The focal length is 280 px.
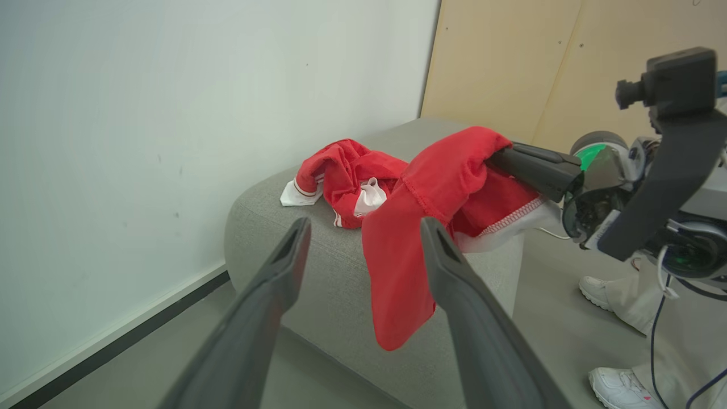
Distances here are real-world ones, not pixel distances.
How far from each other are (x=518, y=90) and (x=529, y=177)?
1.398 metres

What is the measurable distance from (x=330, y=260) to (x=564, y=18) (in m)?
1.473

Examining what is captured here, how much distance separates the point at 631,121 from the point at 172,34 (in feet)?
5.411

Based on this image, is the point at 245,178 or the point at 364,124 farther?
the point at 364,124

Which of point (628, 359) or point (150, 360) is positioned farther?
point (628, 359)

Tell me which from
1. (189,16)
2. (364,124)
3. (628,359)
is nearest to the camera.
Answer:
(189,16)

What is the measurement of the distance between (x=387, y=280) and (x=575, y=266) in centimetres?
108.8

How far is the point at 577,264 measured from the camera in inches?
40.78

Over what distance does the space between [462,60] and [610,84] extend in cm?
66.0

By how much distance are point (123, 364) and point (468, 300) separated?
751 mm

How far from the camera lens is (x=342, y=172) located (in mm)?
442

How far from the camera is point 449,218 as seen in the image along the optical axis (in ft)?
0.726

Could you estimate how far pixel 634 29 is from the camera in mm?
1024

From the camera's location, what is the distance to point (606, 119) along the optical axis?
3.880 ft

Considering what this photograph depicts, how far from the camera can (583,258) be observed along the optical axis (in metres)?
1.076

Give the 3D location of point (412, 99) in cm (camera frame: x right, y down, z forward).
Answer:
(25.3, -64.0, 147.0)

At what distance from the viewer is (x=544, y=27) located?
3.846ft

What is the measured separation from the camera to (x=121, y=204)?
1.573 feet

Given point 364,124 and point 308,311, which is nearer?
point 308,311

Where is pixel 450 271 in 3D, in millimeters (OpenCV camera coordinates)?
(29, 18, 94)

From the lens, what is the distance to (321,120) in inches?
34.72

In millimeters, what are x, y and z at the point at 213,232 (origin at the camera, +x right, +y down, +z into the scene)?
(-379, 35, 672)

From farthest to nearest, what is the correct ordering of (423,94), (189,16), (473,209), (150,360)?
(423,94), (150,360), (189,16), (473,209)
